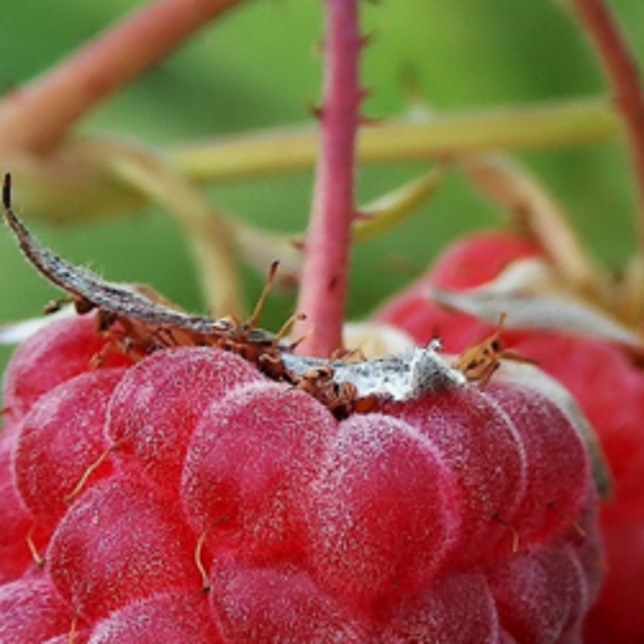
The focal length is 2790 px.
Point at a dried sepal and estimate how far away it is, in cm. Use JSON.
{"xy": [239, 337], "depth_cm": 8.1}
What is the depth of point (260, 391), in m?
0.08
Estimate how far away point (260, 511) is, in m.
0.08
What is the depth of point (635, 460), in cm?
9.2
